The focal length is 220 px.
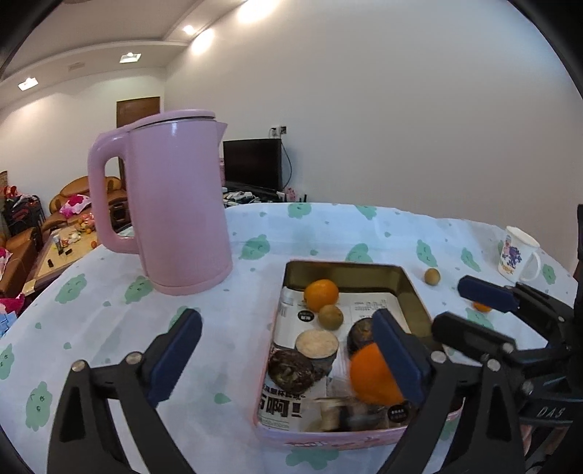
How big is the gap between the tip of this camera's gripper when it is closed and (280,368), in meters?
0.053

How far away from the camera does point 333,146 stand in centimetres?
144.0

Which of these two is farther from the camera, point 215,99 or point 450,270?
point 215,99

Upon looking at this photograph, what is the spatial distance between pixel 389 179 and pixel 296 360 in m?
1.400

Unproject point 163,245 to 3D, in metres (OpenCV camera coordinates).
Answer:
(-0.149, -0.005, 0.241)

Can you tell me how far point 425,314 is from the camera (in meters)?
0.180

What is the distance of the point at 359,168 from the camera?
1380 millimetres

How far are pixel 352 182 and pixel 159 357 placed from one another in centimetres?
155.4

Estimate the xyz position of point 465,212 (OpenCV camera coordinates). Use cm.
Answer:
(107.0, -22.1, 99.0)

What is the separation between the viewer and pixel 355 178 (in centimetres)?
142.3

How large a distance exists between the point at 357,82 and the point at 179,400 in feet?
5.527

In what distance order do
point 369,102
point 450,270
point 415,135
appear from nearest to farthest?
point 450,270
point 415,135
point 369,102

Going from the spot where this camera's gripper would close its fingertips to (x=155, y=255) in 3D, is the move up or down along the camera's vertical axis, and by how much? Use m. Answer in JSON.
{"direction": "up", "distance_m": 0.028}

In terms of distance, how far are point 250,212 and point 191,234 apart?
6.66 inches

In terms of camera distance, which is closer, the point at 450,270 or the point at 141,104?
the point at 450,270

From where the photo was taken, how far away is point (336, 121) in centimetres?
134.7

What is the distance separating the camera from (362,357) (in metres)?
0.120

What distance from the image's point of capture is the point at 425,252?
37.0 centimetres

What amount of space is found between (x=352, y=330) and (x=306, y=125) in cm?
167.3

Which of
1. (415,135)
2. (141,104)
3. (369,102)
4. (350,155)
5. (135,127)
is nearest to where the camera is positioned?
(135,127)

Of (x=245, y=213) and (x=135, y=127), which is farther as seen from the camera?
(x=245, y=213)

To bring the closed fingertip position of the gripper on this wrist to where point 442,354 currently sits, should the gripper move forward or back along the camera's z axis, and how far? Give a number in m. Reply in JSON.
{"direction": "back", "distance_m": 0.066}

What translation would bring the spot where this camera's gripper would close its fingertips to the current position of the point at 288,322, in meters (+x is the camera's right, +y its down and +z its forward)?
(0.003, 0.043, 0.099)

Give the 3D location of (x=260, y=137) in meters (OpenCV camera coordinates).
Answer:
(-0.229, -1.027, 1.846)

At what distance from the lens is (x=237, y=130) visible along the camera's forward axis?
2002mm

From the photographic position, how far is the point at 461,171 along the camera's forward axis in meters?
0.930

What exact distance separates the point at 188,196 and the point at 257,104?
1961mm
